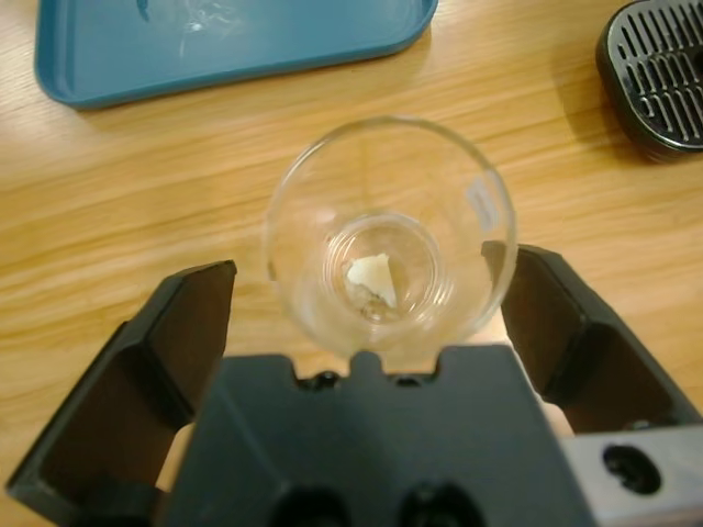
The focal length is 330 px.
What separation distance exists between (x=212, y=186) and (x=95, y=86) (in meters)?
0.100

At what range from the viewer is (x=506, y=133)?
179 mm

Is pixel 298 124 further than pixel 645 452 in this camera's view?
Yes

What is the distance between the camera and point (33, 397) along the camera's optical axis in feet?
0.582

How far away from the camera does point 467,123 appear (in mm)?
181

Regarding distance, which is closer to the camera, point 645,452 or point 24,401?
point 645,452

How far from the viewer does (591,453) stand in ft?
0.150

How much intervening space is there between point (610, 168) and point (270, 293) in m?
0.195

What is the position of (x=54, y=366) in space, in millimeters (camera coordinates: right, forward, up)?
(-170, 179, -45)

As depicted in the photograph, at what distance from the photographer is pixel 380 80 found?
0.186 m

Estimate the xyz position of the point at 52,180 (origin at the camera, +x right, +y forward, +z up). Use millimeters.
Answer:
(-182, 189, 62)

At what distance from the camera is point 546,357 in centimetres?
8.4

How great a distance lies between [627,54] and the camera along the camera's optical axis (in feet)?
0.507

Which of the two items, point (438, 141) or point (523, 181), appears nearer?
point (438, 141)

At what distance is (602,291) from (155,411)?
0.198m

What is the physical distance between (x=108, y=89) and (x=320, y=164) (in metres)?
0.180

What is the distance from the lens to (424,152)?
103 mm

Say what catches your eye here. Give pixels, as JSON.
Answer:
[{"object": "glass", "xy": [390, 235]}]
